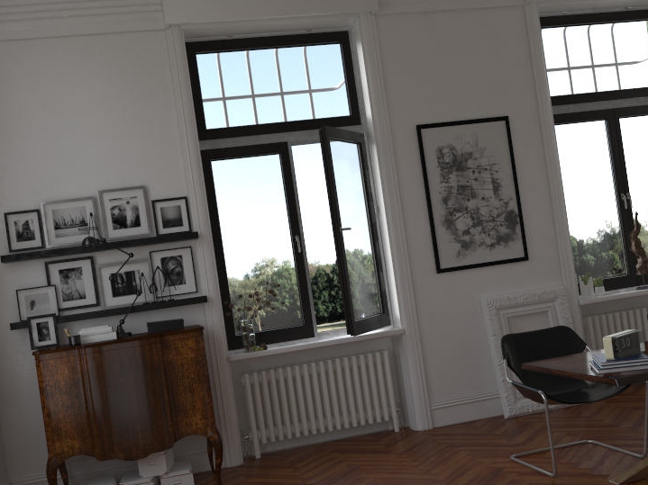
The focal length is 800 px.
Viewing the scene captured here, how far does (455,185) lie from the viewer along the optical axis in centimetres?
715

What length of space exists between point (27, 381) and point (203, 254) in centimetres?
170

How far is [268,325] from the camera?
6968 millimetres

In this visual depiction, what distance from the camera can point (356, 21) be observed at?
7104 millimetres

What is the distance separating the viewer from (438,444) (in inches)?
249

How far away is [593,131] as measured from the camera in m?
7.83

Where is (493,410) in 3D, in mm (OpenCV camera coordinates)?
(1509, 1503, 7089)

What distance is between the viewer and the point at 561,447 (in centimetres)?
569

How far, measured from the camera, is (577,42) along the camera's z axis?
7.86m

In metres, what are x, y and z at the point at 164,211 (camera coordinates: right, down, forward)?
(-1.30, -0.25, 6.52)

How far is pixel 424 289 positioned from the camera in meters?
7.02

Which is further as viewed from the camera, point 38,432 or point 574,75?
point 574,75

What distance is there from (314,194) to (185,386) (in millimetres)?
4839

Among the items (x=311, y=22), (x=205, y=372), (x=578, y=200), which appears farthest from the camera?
(x=578, y=200)

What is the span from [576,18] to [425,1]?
5.51 feet

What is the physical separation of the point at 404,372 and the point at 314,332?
0.86 meters

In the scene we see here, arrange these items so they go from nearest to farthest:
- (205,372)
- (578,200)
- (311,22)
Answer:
(205,372) < (311,22) < (578,200)

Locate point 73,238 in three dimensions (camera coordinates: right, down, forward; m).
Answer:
(-2.00, -0.03, 6.34)

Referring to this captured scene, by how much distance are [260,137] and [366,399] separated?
2.49 m

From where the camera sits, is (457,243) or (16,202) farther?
(457,243)

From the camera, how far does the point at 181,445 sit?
254 inches

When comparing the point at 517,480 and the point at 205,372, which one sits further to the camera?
the point at 205,372

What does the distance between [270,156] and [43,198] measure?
1950 millimetres
